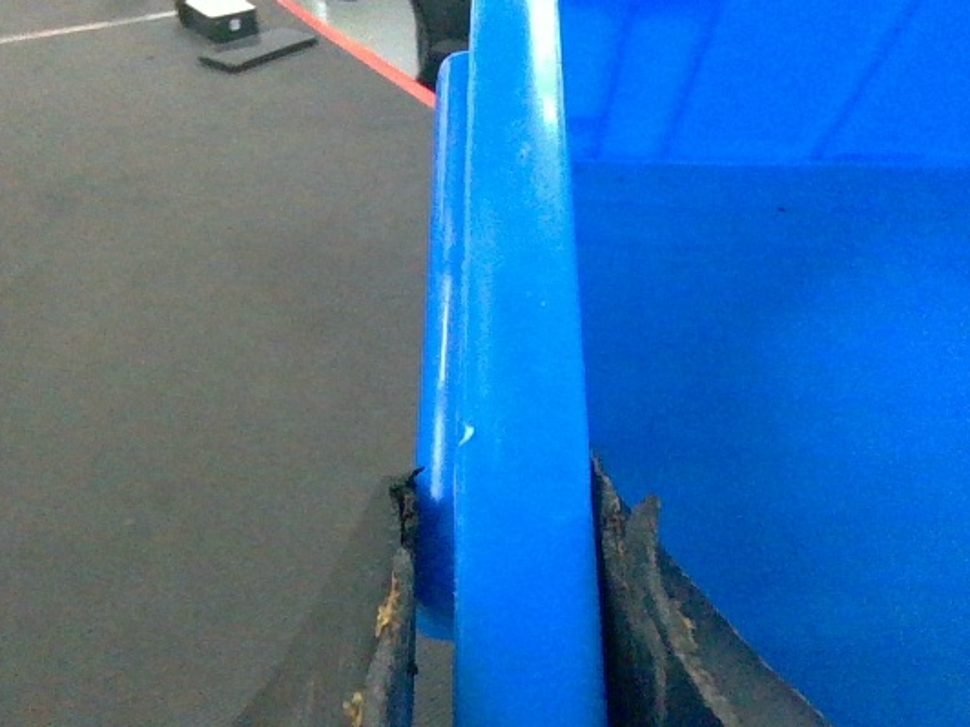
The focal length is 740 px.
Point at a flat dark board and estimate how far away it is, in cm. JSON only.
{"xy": [257, 53], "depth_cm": 101.5}
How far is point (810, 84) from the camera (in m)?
0.267
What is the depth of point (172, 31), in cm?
111.1
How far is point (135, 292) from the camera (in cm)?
61.1
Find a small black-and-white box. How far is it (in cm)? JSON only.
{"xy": [217, 13], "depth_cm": 106.2}
